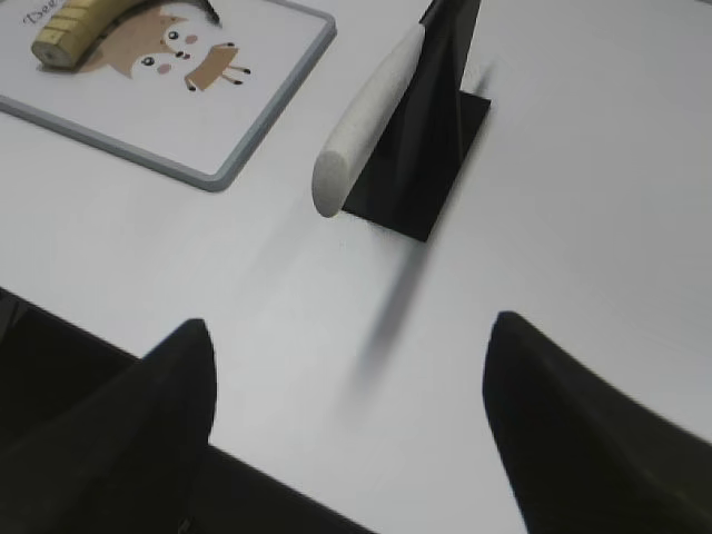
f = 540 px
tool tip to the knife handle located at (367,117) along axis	17 cm.
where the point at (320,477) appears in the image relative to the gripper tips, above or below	Below.
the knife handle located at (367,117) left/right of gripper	Right.
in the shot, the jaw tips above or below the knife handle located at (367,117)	Below.
